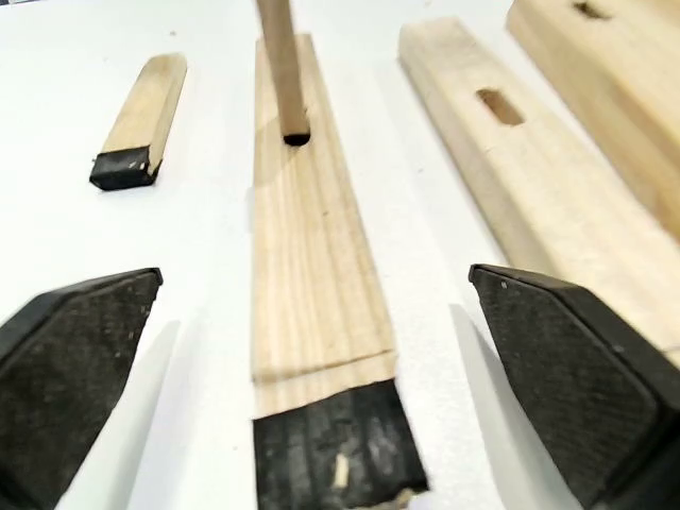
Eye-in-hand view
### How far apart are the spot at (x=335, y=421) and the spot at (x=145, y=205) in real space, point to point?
The distance separating the spot at (x=335, y=421) and the spot at (x=145, y=205) is roughly 0.133 metres.

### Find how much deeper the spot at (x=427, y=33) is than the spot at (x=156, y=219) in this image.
The spot at (x=427, y=33) is more remote from the camera than the spot at (x=156, y=219) by 0.052 metres.

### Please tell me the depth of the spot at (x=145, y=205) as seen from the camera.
In camera coordinates, the spot at (x=145, y=205) has a depth of 0.151 metres.

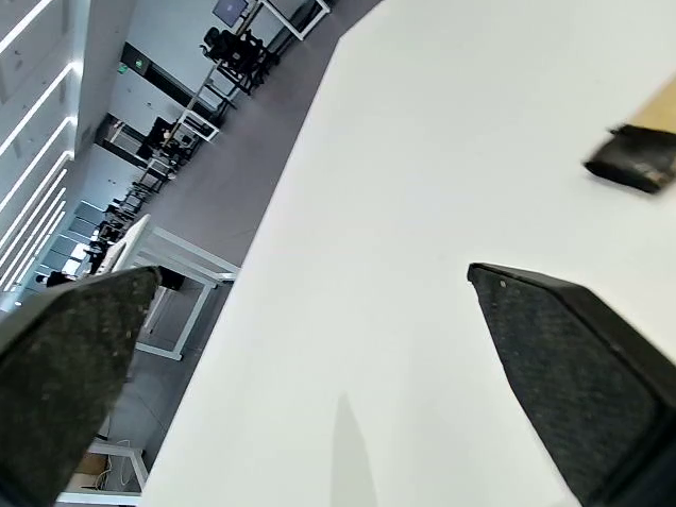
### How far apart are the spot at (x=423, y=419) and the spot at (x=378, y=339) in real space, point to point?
The distance separating the spot at (x=423, y=419) and the spot at (x=378, y=339) is roughly 0.056 metres.

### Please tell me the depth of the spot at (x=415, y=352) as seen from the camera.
In camera coordinates, the spot at (x=415, y=352) has a depth of 0.168 metres.

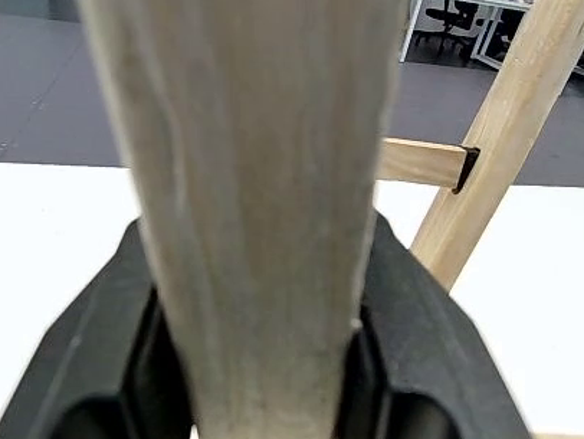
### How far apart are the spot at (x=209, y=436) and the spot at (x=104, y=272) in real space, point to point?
The distance separating the spot at (x=209, y=436) and the spot at (x=104, y=272) is roughly 0.031 metres.

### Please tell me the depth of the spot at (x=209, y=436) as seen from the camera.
In camera coordinates, the spot at (x=209, y=436) has a depth of 0.071 metres.

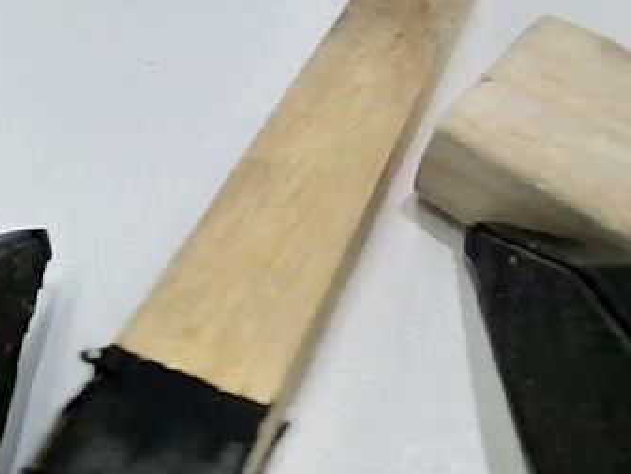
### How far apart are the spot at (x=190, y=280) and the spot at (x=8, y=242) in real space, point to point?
The distance separating the spot at (x=190, y=280) and the spot at (x=8, y=242) is roughly 0.027 metres.

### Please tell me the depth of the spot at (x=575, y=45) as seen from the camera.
In camera coordinates, the spot at (x=575, y=45) has a depth of 0.111 metres.

